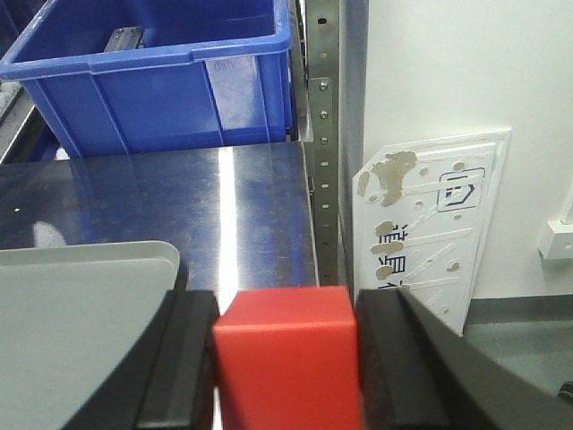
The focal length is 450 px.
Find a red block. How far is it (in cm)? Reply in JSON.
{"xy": [287, 340], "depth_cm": 9.5}
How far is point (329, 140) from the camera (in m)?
0.747
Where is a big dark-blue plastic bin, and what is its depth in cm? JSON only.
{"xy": [208, 82], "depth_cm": 53.5}
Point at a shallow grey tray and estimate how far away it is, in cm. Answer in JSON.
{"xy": [78, 305], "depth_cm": 39.0}
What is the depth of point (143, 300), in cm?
38.8
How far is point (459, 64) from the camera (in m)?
0.754
